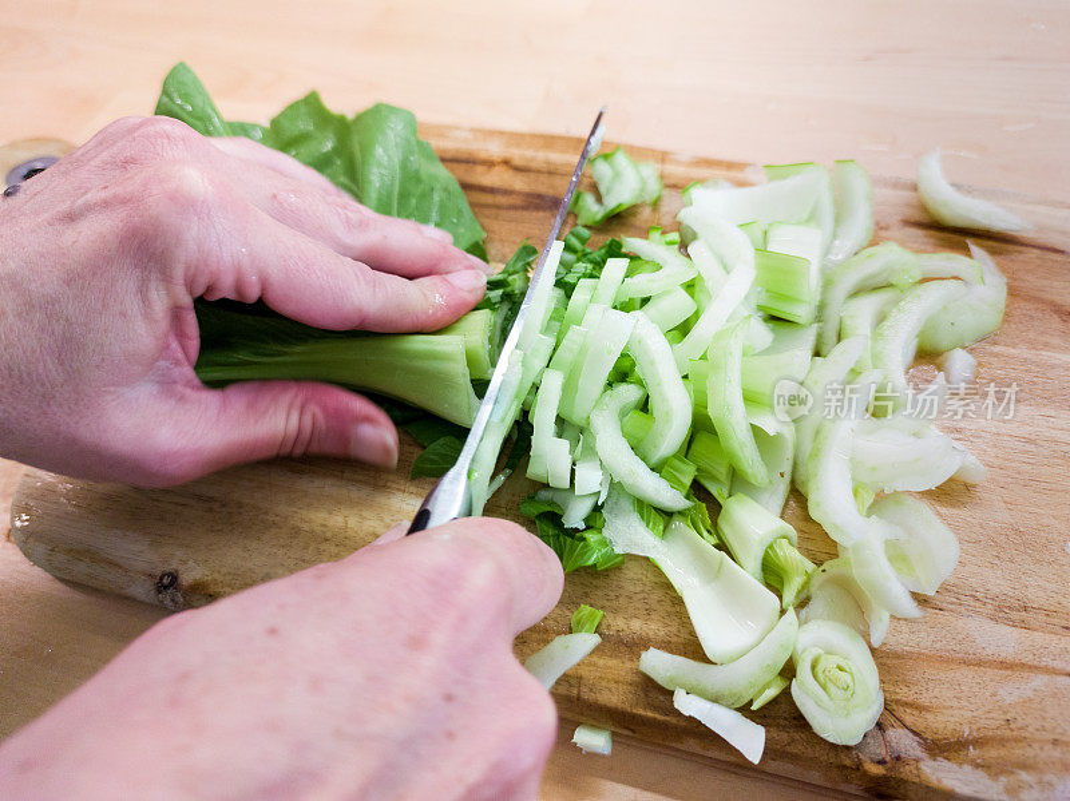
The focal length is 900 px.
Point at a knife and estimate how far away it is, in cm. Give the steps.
Pixel: (456, 475)
Edge pixels: (428, 527), (605, 110)
Span in the image = √((605 - 428)² + (527 - 110)²) = 453 px
Actual span ≈ 13.5 cm
Distance = focal length × actual span / span in the image = 900 × 13.5 / 453 = 26.8 cm
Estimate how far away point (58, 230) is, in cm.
30.2
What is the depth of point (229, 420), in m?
0.334
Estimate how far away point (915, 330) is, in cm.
37.1
